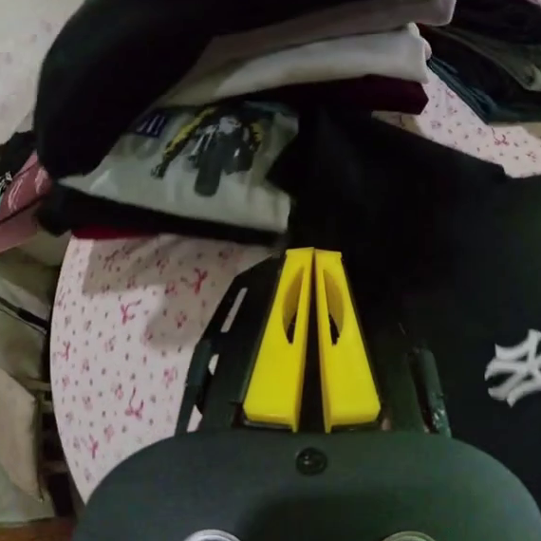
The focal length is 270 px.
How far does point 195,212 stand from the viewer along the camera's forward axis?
0.197 m

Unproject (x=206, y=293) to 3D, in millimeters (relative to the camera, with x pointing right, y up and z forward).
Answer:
(-59, -21, 244)

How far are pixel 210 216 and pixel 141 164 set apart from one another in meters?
0.071

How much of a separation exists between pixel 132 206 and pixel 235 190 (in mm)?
95

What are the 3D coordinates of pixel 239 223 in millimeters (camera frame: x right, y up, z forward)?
(-23, 35, 197)

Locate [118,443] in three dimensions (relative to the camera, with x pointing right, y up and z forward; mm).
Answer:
(-156, -170, 212)

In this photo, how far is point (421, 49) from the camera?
132 mm

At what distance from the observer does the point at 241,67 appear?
0.163m

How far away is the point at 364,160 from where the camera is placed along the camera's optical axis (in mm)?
187

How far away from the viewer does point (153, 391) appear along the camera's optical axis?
223mm

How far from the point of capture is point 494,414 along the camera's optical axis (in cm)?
13.1

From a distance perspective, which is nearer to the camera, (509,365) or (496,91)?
(509,365)

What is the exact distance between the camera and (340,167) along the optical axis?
0.179m

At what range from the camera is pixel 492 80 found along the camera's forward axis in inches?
7.92

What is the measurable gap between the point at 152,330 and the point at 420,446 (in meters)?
0.251

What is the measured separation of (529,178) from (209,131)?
0.314 m

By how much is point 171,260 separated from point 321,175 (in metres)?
0.177

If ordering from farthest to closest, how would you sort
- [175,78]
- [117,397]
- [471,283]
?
[117,397] → [471,283] → [175,78]

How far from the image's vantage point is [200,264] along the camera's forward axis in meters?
0.259

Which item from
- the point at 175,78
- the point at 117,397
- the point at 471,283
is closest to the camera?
the point at 175,78

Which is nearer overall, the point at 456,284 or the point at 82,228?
the point at 456,284

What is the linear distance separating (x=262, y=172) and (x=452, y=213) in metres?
0.161

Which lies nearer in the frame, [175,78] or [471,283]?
[175,78]
